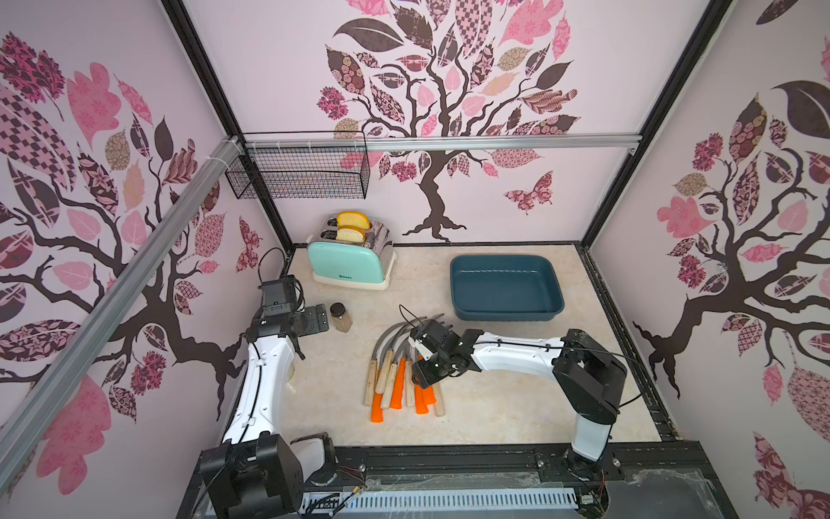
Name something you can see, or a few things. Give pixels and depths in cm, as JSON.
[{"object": "pale bread slice", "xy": [345, 234], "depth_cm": 99.6}, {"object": "black lid spice jar", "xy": [343, 323], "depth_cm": 95.7}, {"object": "black wire basket", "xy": [259, 174], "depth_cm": 99.4}, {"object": "yellow bread slice", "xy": [354, 219], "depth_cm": 102.7}, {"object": "orange handle sickle", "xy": [377, 408], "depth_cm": 83.1}]
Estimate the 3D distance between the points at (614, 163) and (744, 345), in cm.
63.5
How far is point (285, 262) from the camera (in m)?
1.258
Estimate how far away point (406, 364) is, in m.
0.914
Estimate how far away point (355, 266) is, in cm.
101.9
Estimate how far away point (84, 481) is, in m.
0.517
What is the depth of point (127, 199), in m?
0.590
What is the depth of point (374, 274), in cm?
105.1
